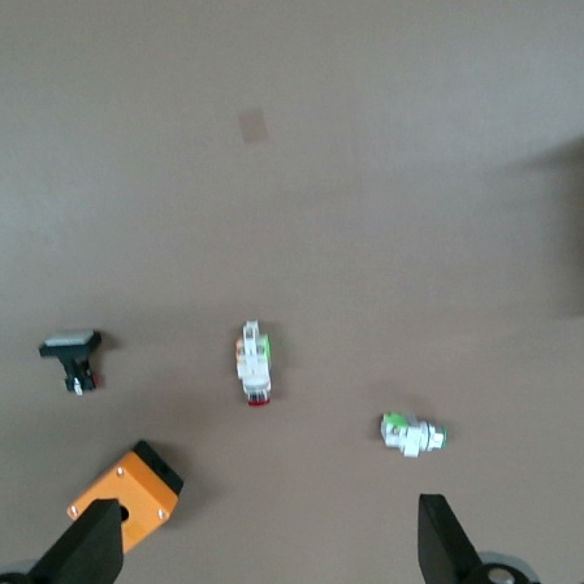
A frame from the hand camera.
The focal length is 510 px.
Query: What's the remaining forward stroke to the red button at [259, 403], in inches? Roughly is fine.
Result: 13 in.
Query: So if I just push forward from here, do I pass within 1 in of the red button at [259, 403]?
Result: No.
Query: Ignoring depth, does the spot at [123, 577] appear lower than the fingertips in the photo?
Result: Yes.
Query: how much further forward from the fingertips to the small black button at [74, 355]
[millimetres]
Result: 333 mm.
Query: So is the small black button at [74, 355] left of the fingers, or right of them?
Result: Left.
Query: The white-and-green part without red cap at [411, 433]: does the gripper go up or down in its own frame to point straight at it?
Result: Down.
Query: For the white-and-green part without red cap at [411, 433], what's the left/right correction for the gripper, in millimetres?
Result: Right 118 mm.
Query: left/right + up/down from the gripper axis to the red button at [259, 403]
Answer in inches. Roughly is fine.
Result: Left 1 in, then down 2 in.
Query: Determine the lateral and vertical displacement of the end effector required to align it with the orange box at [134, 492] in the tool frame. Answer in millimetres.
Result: Left 155 mm, then down 135 mm.
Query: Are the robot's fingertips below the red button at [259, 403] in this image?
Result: Yes.
